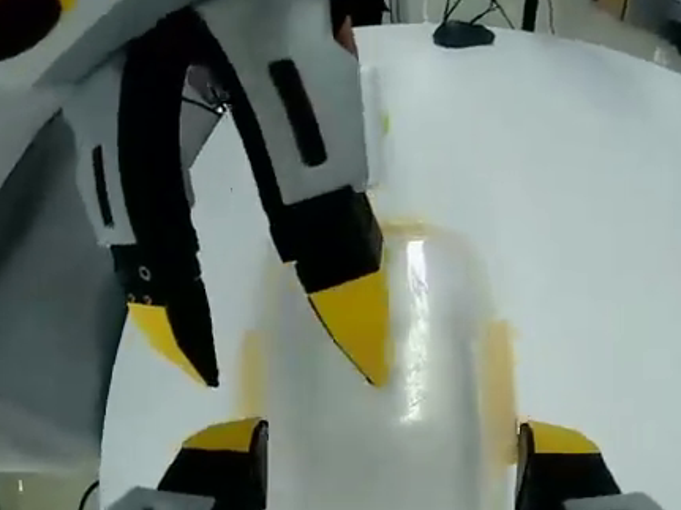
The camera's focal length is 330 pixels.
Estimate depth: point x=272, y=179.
8.1 cm
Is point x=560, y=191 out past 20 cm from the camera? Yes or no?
yes
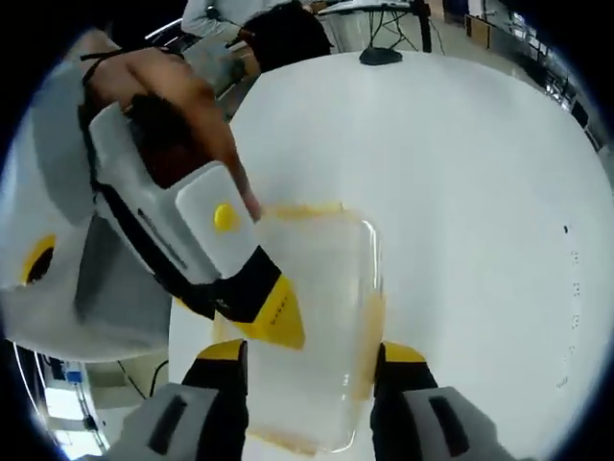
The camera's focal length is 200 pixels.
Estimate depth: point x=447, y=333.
14.1 cm
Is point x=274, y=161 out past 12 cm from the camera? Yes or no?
yes
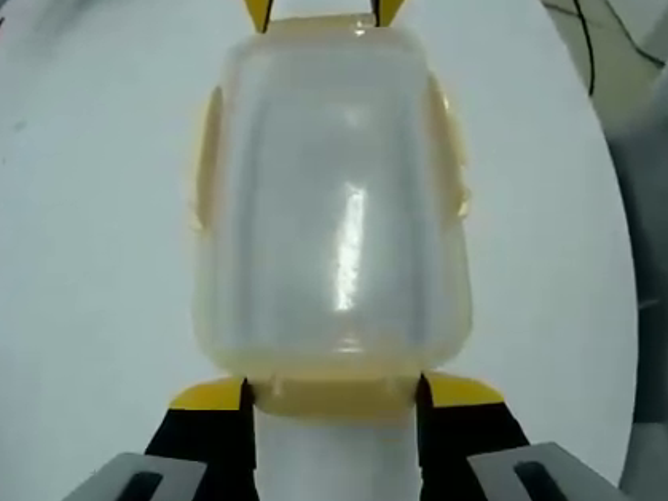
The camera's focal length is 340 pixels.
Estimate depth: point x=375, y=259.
19.1 cm
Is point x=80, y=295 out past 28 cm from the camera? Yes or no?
no
